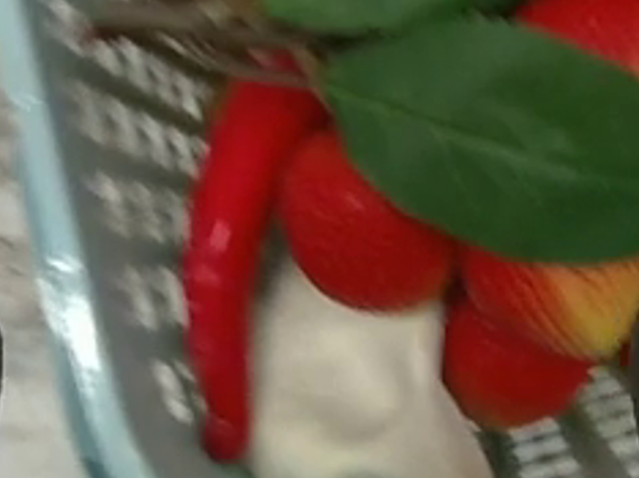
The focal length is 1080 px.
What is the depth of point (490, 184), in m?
0.195
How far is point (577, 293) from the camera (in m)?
0.203
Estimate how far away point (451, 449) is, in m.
0.217
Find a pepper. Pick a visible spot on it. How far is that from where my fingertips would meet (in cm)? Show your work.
Where the fingertips would meet: pixel (313, 328), depth ≈ 14.9 cm
Pepper: pixel (263, 121), depth ≈ 23.6 cm
Ahead = object depth - fingertip depth = 23.6 - 14.9 = 8.7 cm
Right of the fingertips ≈ -1.5 cm
Down from the fingertips ≈ -3.5 cm
Distance = √(ahead² + right² + down²) = √(8.7² + (-1.5)² + (-3.5)²) = 9.5 cm
